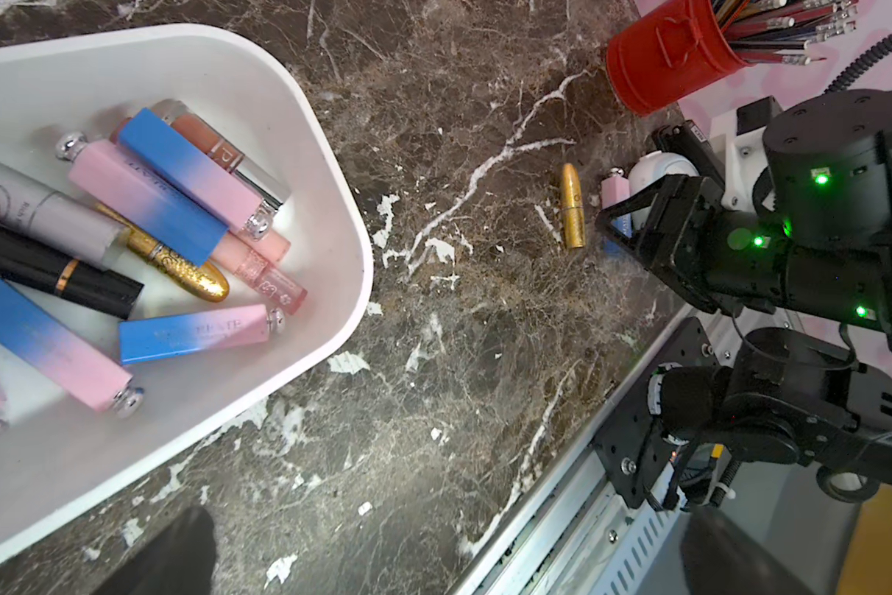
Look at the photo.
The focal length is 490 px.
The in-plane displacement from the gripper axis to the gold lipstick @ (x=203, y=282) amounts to 13 cm to the left and 4 cm down.
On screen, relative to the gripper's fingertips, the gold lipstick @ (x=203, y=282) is higher.
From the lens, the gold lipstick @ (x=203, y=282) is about 26 cm away.
